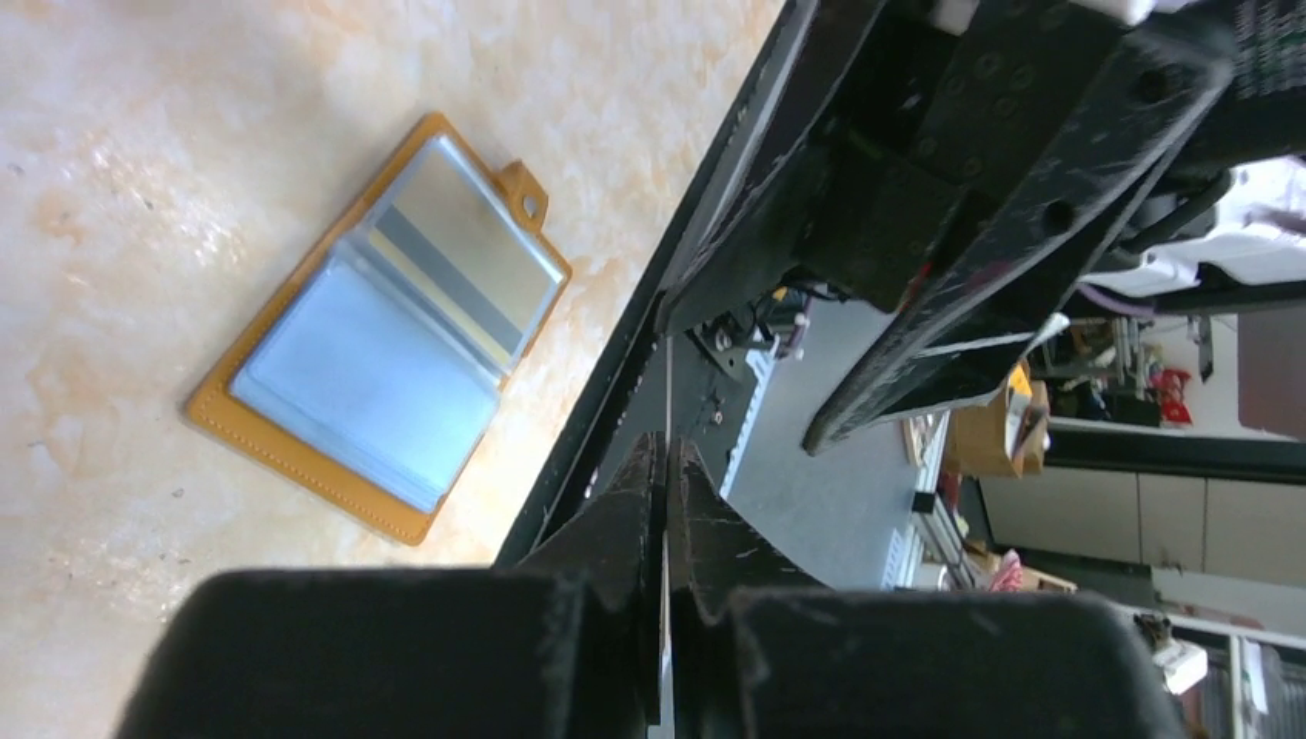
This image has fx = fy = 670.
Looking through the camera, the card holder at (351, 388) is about 25.2 centimeters away.
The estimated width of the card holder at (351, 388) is 9.7 centimeters.
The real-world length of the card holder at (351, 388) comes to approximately 15.4 centimeters.
